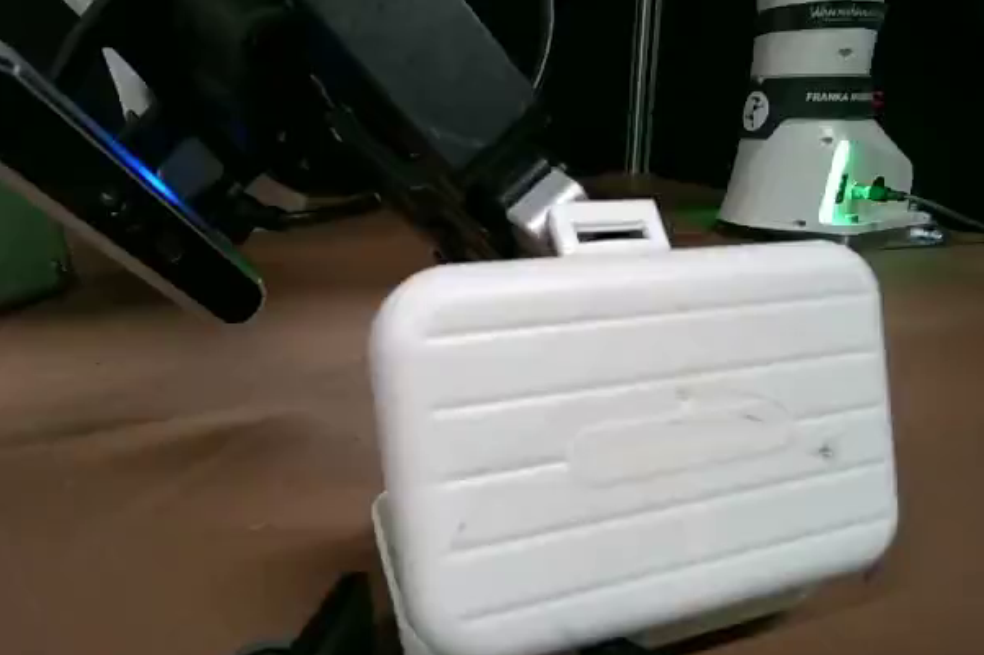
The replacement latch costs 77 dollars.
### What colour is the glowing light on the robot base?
Green

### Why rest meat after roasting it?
Resting lets the juices settle back through the meat, so it stays moist when cut.

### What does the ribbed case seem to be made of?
It seems to be made of hard plastic.

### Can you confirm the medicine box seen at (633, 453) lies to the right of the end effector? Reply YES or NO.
YES.

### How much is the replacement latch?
77 dollars

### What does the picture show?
A white ribbed plastic case with a latch sits on a brown surface, with dark robot equipment behind it and a white robot base glowing green in the background.

